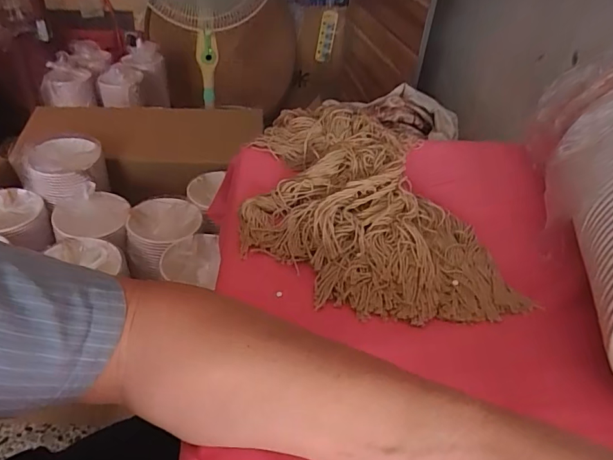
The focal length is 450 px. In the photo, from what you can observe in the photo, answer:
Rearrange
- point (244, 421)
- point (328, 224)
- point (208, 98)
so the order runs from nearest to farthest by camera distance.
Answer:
point (244, 421)
point (328, 224)
point (208, 98)

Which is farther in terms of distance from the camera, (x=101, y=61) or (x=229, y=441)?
(x=101, y=61)

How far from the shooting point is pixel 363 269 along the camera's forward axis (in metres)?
0.416

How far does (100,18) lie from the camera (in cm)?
206.9

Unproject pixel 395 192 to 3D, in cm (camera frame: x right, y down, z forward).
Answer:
(8.9, -3.8, 46.4)

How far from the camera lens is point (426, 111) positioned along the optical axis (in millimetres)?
1113

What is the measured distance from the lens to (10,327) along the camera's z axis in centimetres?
23.7

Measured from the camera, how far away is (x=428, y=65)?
4.855 feet

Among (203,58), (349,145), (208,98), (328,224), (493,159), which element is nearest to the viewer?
(328,224)

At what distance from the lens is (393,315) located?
1.311ft

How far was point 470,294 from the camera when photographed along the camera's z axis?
41.6 cm

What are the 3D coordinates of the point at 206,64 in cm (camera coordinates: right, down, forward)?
(-33.3, -55.3, 146.2)

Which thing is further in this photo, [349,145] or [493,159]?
[493,159]

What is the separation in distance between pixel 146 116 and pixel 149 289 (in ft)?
3.531

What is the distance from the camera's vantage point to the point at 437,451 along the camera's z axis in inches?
8.74

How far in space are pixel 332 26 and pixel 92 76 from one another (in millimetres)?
1182

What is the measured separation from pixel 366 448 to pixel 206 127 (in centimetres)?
109.3

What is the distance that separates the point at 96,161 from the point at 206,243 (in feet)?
1.151

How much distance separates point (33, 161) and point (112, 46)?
4.595 feet

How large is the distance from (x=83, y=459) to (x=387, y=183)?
1.636ft

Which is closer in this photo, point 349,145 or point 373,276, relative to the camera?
point 373,276

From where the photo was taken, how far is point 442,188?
0.654 meters

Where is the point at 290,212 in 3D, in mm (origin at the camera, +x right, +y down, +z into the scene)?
(-18, -19, 486)
